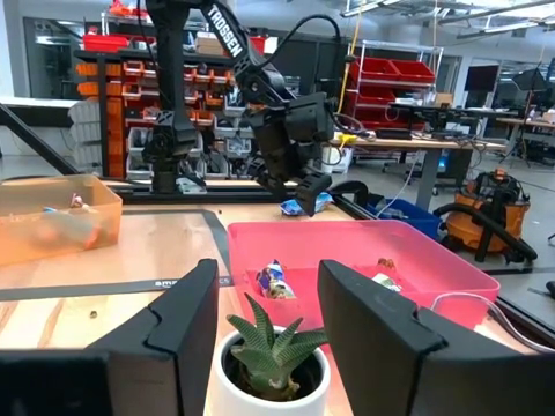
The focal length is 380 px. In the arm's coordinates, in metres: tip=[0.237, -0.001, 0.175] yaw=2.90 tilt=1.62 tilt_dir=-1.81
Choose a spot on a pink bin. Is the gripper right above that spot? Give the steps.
Pink bin: pixel (433, 273)
Where the gripper would land: below the picture
Gap right in the picture: about 0.254 m
Gap up in the picture: about 0.335 m
Picture right, in the arm's axes = (cos(yaw), sin(yaw)) = (cos(2.90), sin(2.90)) = (-0.971, 0.239)
Picture up, in the arm's axes = (-sin(yaw), cos(yaw)) = (-0.239, -0.971)
Move = gap right * picture right + gap up * picture up = 0.254 * (-0.971, 0.239) + 0.335 * (-0.239, -0.971) = (-0.327, -0.265) m
New position = tip + move = (0.237, -0.001) + (-0.327, -0.265) = (-0.090, -0.266) m
Length of the move = sqrt((-0.327)^2 + (-0.265)^2) = 0.421 m
Lined up (within 0.02 m)? 0.421 >= 0.02, so no
